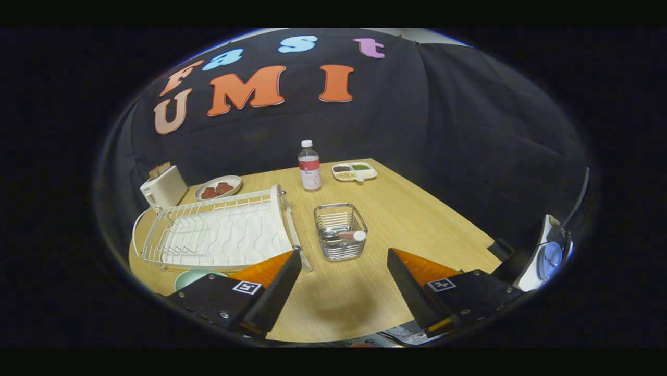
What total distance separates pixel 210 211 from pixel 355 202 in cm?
44.7

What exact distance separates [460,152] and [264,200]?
895 millimetres

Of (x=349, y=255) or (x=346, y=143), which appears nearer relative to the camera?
(x=349, y=255)

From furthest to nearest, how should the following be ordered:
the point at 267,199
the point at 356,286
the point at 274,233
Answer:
1. the point at 267,199
2. the point at 274,233
3. the point at 356,286

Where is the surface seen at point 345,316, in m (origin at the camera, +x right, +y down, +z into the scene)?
(0.012, 0.213, 0.198)

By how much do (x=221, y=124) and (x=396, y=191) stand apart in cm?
77.4

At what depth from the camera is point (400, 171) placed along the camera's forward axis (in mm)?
959

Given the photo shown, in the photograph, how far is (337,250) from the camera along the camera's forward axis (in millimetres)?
274

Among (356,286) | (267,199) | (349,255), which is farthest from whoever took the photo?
(267,199)

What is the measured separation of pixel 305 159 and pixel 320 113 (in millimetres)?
369

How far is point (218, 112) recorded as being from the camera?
51.6 centimetres

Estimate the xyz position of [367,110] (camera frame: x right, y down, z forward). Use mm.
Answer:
(135, -456, 707)

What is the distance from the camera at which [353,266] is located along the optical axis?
0.29 meters

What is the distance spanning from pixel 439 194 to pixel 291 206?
841 mm

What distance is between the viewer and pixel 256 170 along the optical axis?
0.74 metres

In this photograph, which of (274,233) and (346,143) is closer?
(274,233)

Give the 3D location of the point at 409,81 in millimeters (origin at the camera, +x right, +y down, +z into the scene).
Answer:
(369, -662, 632)

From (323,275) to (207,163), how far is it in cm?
77.6

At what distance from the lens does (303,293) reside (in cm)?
23.5

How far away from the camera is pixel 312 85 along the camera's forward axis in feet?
1.90

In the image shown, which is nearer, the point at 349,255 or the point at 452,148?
the point at 349,255

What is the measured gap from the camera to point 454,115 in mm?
618

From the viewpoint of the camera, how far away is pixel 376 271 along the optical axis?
0.28m
